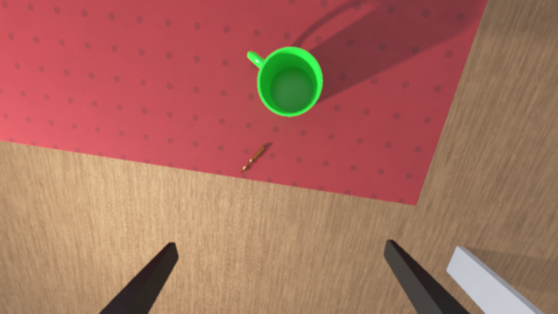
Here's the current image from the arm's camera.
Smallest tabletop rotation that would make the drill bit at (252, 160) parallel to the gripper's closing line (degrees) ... 48°
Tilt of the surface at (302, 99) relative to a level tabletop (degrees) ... 1°
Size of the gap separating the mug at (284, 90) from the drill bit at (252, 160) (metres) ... 0.074 m
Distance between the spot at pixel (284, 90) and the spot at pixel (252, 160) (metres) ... 0.150 m
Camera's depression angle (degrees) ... 75°
